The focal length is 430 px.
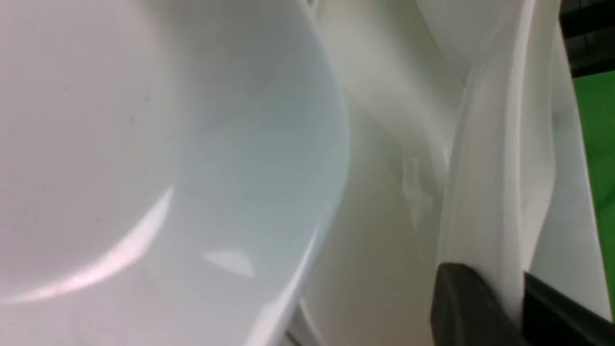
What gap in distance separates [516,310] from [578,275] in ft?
1.05

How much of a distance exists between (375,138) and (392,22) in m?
0.08

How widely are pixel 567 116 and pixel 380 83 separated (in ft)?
0.73

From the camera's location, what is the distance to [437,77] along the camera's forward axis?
0.35 metres

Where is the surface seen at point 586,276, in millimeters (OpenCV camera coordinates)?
(216, 77, 350)

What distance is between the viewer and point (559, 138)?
0.40m

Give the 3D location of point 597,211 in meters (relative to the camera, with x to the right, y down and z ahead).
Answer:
(0.258, 0.028, 0.401)

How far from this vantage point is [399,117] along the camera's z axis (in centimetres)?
29.7

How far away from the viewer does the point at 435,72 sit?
0.34m

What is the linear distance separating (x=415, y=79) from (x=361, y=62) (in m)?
0.07

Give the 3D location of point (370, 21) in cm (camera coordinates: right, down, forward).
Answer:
(3.4, -9.9, 27.2)

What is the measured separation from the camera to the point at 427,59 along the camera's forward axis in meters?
0.34

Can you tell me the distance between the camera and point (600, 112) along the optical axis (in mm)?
430

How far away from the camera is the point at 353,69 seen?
257 mm

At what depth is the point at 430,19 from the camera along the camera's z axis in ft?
1.08

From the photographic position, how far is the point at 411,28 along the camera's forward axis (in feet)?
1.03
